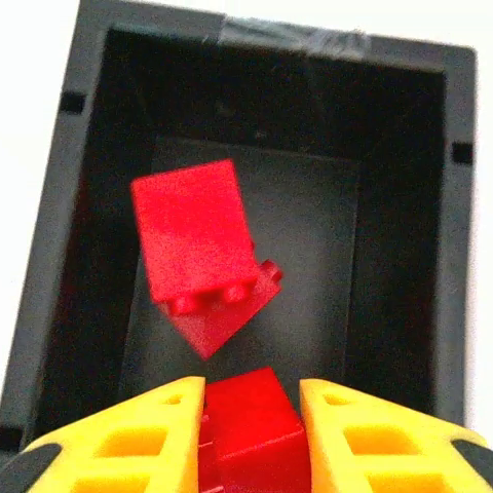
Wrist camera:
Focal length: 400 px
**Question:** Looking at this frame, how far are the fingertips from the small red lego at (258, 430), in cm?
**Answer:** 1.4 centimetres

